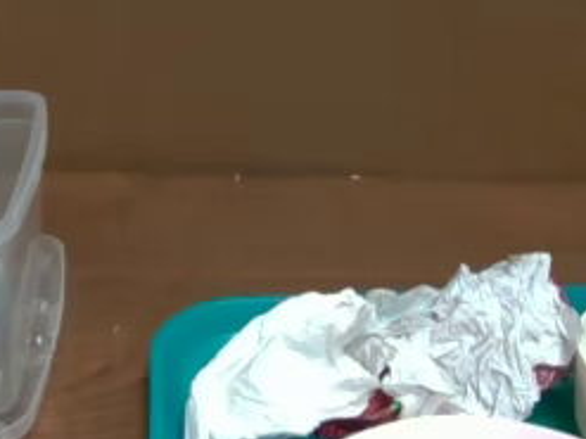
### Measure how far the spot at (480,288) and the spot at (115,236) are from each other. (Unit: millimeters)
roughly 254 millimeters

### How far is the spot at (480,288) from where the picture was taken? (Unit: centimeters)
roughly 36.9 centimeters

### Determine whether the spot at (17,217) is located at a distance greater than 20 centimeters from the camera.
yes

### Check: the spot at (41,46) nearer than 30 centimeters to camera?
no

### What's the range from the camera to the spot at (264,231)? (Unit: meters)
roughly 0.533 meters

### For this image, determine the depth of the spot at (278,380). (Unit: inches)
roughly 13.1 inches

